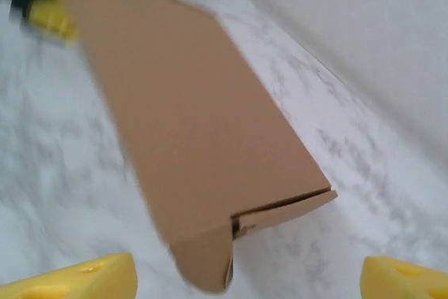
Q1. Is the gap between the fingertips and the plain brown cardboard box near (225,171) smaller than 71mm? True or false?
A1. False.

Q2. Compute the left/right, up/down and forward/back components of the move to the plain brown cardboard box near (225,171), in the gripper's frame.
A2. Left 17mm, down 34mm, forward 125mm.

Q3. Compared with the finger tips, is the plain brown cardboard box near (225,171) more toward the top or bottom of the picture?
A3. Top.

